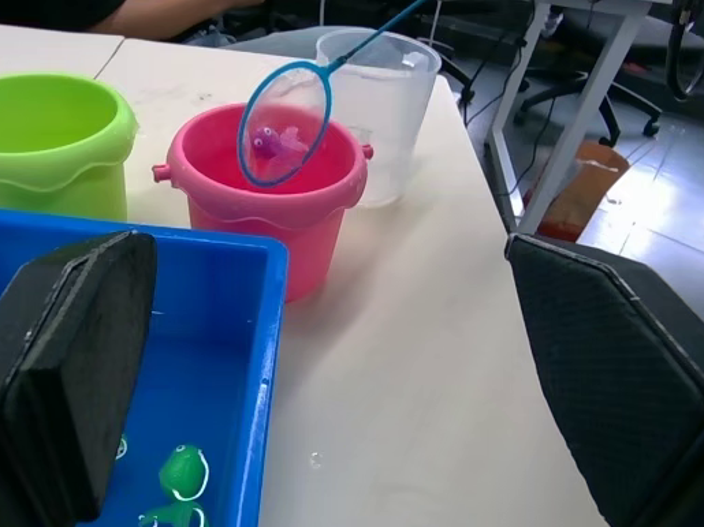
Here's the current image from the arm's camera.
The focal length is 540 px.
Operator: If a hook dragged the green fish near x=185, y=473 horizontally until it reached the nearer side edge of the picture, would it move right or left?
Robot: Left
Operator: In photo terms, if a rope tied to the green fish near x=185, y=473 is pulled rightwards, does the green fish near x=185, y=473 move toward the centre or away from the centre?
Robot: Toward the centre
